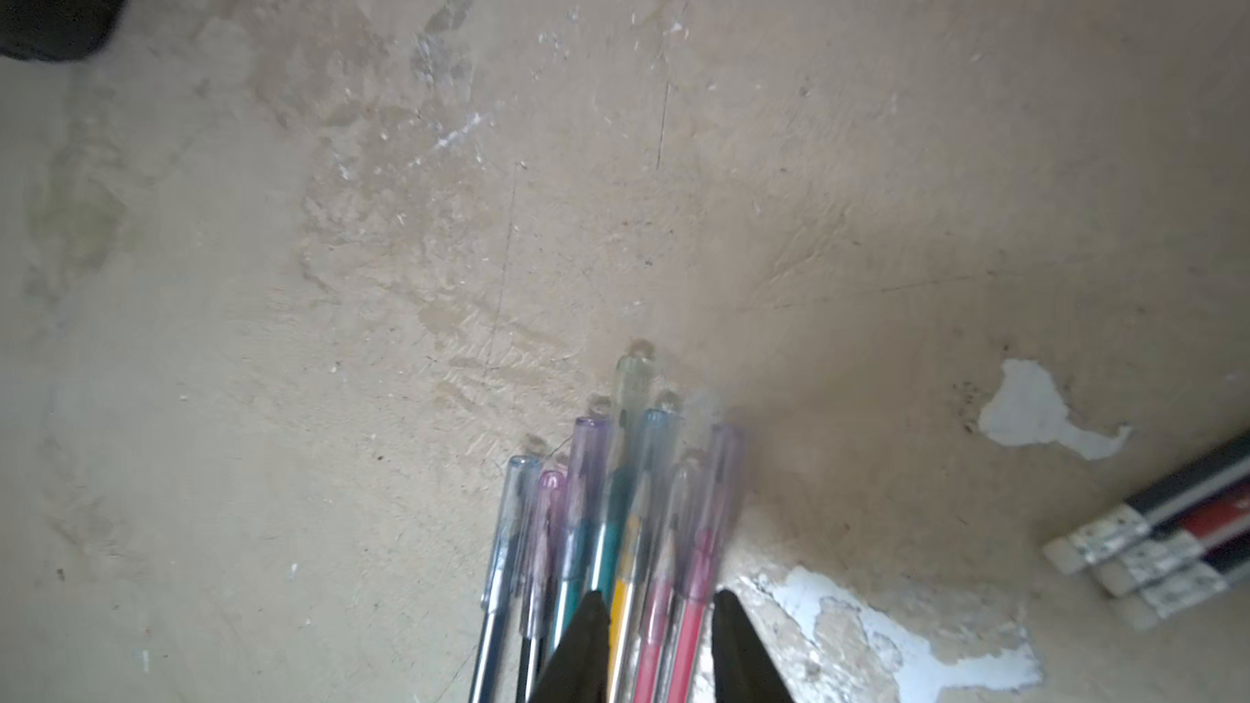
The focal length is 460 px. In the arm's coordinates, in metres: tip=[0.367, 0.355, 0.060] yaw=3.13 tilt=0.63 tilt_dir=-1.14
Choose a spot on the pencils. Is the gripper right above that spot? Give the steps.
Pencils: pixel (687, 651)
Where the gripper would land: (698, 561)
Offset right in the picture ≈ -0.005 m
Offset up in the picture ≈ -0.026 m
Picture right, in the arm's axes = (cos(yaw), sin(yaw)) = (cos(3.13), sin(3.13)) = (-1.000, 0.012)
Picture up, in the arm's axes = (-sin(yaw), cos(yaw)) = (-0.012, -1.000)
Move = offset right · picture right + offset up · picture up = -0.005 · (-1.000, 0.012) + (-0.026) · (-0.012, -1.000) = (0.005, 0.026) m
New position = tip + move = (0.367, 0.355) + (0.005, 0.026) = (0.372, 0.381) m
Distance to move = √(0.005² + 0.026²) = 0.026 m
Lined up (within 0.02 m)? 0.026 ≥ 0.02, so no
